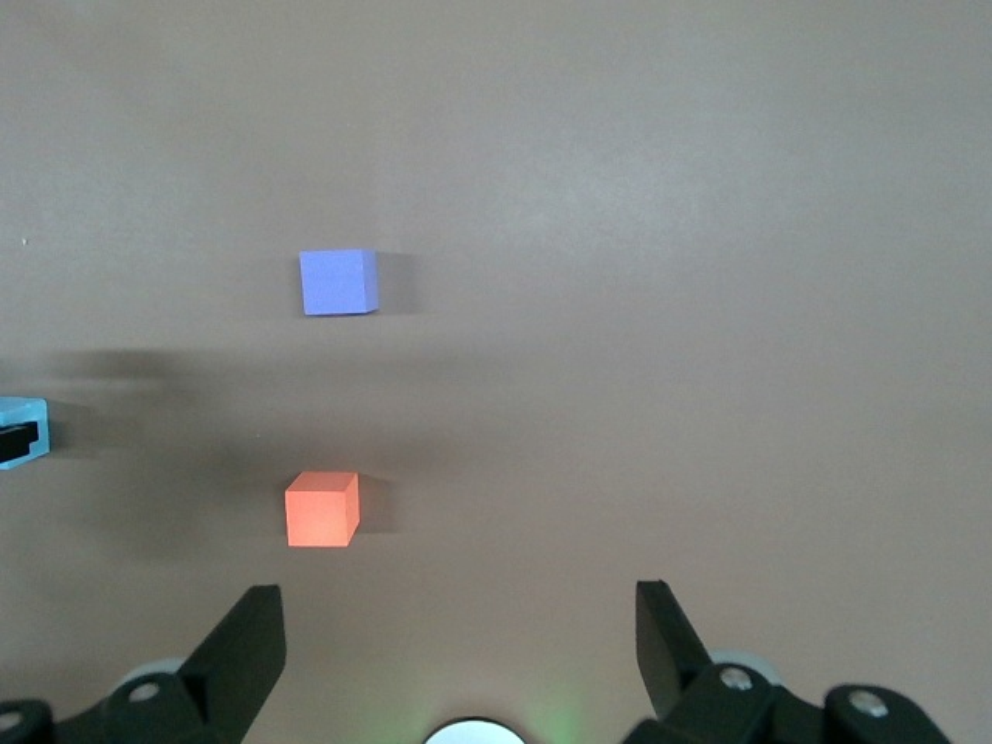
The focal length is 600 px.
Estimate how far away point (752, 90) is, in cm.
58.8
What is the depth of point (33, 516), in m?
0.68
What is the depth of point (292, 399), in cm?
65.4
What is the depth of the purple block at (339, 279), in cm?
56.3
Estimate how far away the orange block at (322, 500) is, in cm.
63.2
